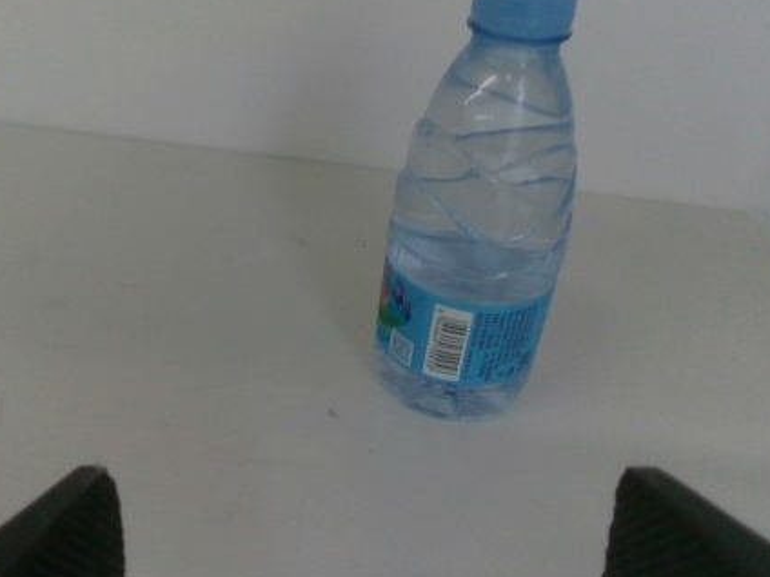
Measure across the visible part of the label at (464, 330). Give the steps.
Physical span ~ 6.3 cm
Edges: (378, 316), (536, 342)
Span in pixels = sqrt((536 - 378)**2 + (342 - 316)**2) = 160 px
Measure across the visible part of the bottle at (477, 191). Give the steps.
Physical span ~ 6.2 cm
Edges: (400, 177), (571, 210)
Span in pixels = sqrt((571 - 400)**2 + (210 - 177)**2) = 174 px
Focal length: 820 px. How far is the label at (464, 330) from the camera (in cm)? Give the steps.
Distance from the camera = focal length * physical span / span in pixels = 820 * 6.3 / 160 = 32.3 cm
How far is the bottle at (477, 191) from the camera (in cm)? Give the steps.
Distance from the camera = focal length * physical span / span in pixels = 820 * 6.2 / 174 = 29.2 cm
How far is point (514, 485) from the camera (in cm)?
31.3
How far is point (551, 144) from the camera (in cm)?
26.9
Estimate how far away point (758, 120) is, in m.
0.473
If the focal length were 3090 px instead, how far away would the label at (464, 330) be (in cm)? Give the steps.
Distance from the camera = focal length * physical span / span in pixels = 3090 * 6.3 / 160 = 121.7 cm
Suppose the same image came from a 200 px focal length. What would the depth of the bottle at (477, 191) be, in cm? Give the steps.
Distance from the camera = focal length * physical span / span in pixels = 200 * 6.2 / 174 = 7.1 cm
